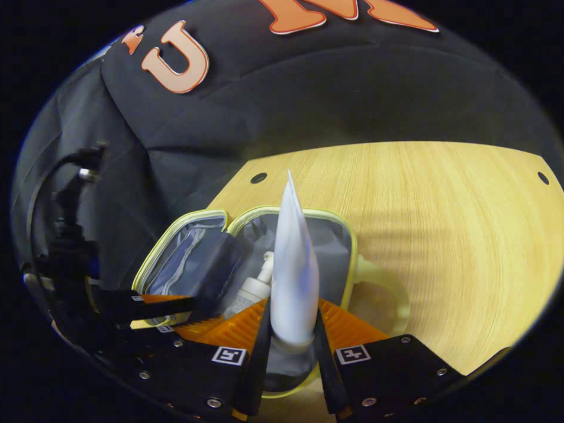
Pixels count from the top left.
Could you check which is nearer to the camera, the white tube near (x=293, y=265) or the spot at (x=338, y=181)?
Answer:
white tube near (x=293, y=265)
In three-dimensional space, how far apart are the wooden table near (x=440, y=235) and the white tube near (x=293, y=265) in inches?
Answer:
10.2
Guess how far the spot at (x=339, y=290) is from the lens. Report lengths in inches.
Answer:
8.3
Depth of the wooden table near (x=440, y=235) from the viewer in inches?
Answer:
8.5
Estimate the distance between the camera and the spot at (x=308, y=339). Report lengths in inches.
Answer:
3.9
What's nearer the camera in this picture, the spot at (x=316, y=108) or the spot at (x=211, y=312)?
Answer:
spot at (x=211, y=312)
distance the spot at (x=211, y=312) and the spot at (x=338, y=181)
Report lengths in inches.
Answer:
14.5
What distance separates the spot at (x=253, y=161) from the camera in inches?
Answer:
25.5
